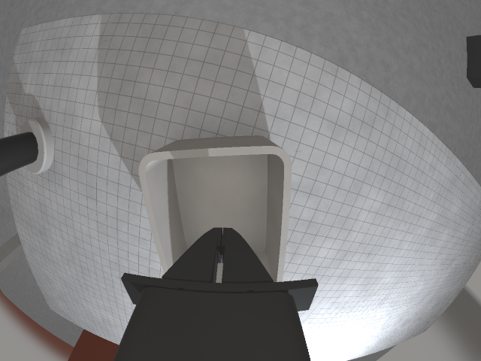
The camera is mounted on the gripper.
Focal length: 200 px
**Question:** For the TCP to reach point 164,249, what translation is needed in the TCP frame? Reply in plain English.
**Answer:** Should be 6.0 centimeters to the left, 3.0 centimeters down and 1.7 centimeters forward.

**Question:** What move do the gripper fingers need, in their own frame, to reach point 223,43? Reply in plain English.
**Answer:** Move the gripper 0.4 centimeters to the left, 17.4 centimeters up and 9.5 centimeters forward.

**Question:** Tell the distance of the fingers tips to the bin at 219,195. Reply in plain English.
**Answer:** The gap is 9.2 centimeters.

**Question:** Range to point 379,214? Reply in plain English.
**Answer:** Approximately 26.5 centimeters.

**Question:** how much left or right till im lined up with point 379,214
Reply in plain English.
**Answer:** About 23.6 centimeters to the right, I think.

